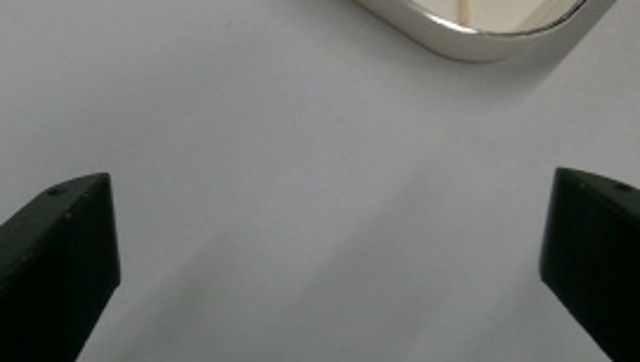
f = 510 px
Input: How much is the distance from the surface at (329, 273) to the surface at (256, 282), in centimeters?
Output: about 1.8 cm
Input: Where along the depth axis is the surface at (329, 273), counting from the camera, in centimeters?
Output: about 12.8 cm
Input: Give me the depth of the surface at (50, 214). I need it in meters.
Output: about 0.074 m
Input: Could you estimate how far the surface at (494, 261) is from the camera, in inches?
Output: about 5.3 in
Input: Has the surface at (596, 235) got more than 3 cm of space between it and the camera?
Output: yes
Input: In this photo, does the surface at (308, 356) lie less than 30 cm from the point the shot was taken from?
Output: yes
